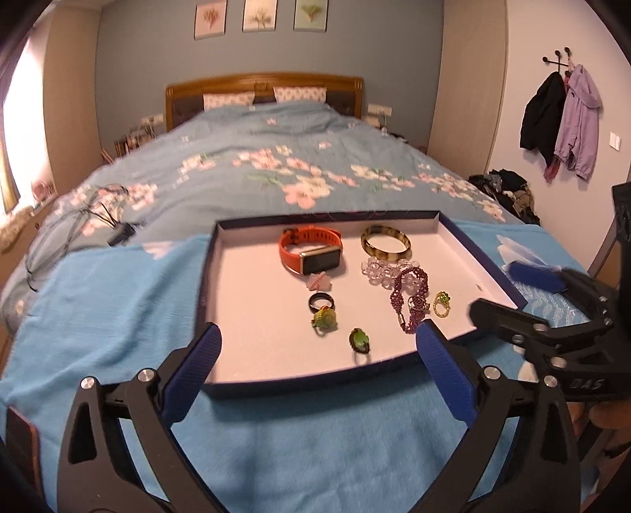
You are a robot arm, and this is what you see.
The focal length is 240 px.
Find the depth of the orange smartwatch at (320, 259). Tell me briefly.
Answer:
I'd estimate 9.1in.
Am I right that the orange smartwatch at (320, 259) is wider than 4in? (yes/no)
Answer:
No.
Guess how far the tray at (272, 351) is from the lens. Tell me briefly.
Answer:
Roughly 6.7in.
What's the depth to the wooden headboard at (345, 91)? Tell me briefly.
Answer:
I'd estimate 70.4in.
